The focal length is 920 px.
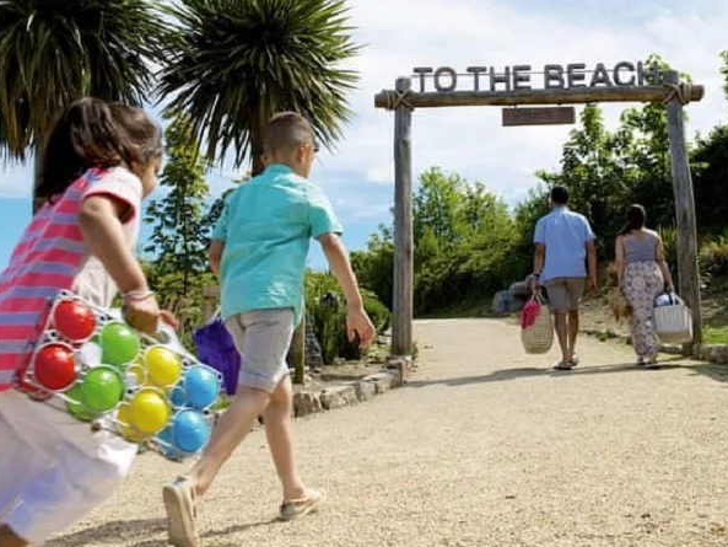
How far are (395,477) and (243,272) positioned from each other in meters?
1.44

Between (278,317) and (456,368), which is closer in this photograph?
(278,317)

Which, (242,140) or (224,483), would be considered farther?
(242,140)

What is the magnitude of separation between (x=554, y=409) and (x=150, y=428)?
4.59 m

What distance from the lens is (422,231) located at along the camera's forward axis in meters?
44.3

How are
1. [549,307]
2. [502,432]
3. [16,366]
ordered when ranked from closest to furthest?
[16,366] → [502,432] → [549,307]

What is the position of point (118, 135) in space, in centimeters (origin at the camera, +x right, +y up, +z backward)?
(-67, 38, -254)

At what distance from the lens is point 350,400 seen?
8.15 metres

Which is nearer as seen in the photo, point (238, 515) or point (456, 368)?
point (238, 515)

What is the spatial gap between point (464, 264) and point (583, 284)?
23.5 meters

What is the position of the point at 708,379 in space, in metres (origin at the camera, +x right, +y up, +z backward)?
(2.97, -0.91, -7.83)

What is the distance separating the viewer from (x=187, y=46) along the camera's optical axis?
10939 millimetres

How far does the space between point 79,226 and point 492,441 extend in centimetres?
354

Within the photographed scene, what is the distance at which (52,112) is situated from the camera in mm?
10246

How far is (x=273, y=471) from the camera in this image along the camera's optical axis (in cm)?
510

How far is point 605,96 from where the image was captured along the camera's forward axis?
11.3 meters

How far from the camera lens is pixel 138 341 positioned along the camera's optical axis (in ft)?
7.77

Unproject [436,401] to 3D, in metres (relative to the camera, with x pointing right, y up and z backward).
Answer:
(0.61, -1.06, -7.69)

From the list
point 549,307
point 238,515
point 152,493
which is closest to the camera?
point 238,515

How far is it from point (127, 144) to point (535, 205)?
29097 mm

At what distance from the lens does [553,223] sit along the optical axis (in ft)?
31.6

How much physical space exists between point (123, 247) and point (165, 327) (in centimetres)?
42

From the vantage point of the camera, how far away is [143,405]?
2399 millimetres
